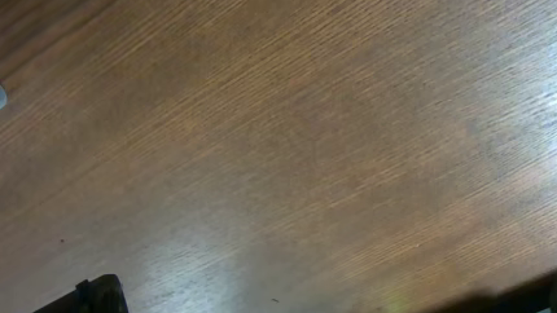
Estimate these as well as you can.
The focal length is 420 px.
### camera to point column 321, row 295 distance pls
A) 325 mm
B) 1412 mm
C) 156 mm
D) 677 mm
A)

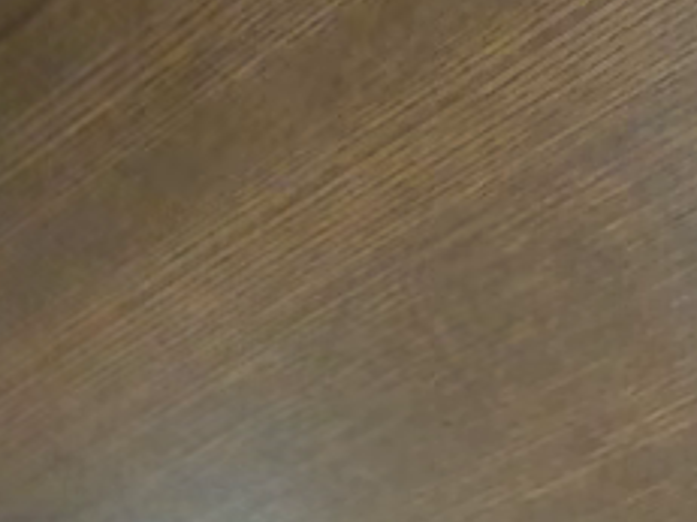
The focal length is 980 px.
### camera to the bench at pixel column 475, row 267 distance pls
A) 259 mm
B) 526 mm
A)

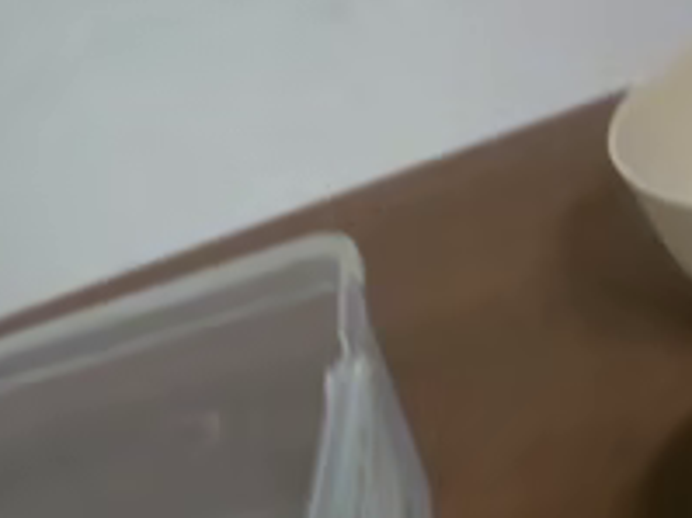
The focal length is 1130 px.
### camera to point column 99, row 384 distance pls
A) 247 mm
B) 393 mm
B)

